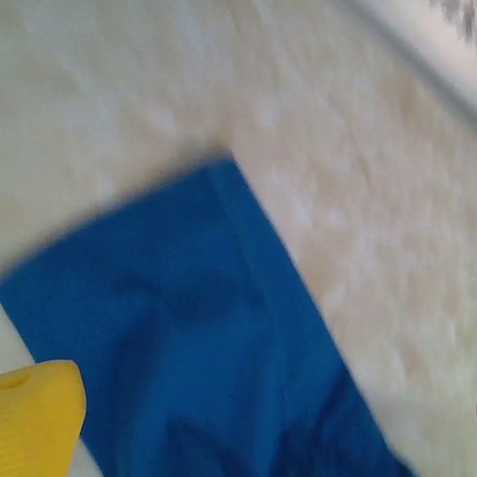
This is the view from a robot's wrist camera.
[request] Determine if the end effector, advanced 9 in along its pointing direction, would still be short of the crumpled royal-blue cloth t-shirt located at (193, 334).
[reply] no
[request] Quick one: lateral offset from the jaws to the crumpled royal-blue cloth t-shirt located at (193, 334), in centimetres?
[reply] left by 5 cm
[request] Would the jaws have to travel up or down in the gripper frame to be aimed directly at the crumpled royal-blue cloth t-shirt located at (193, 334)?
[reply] down
